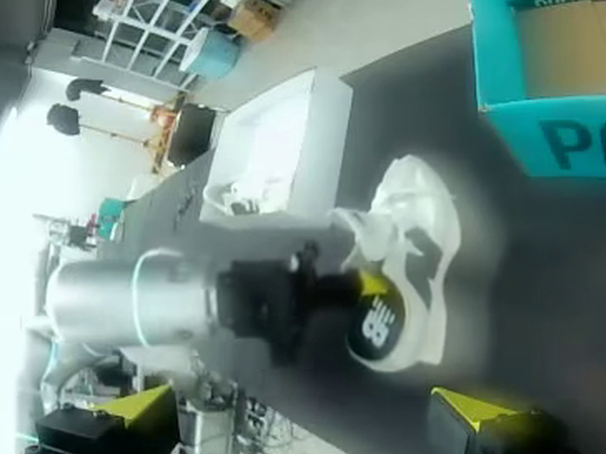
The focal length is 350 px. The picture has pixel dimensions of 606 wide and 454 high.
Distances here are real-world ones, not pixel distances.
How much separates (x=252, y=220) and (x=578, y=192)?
1.882 ft

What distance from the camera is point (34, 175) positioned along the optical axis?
349.6 centimetres

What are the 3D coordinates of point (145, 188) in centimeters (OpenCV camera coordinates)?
(-210.9, -55.2, 439.3)

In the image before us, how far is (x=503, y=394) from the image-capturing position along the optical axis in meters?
0.322

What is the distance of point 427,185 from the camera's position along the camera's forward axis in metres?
0.435

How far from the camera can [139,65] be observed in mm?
4275

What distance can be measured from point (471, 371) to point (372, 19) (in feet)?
7.136

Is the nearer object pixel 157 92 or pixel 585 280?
pixel 585 280

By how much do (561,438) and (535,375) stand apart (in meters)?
0.083

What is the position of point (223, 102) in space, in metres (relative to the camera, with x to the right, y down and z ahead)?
(-0.812, -1.305, 3.430)

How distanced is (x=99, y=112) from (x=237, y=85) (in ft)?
7.472

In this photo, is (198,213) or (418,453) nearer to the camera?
(418,453)

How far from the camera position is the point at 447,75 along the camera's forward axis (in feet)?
1.616

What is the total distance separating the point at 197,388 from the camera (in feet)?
7.581

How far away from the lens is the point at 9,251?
10.537ft

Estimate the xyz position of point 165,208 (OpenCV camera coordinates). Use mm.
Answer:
(-620, -92, 1510)

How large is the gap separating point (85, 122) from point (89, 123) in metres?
0.057

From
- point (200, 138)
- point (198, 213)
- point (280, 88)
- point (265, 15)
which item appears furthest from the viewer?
point (265, 15)

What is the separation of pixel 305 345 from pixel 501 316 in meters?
0.357

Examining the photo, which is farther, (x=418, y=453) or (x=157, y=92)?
(x=157, y=92)

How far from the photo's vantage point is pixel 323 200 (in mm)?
606

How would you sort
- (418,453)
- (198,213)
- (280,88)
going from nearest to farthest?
(418,453) < (280,88) < (198,213)

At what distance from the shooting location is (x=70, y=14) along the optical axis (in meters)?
3.503
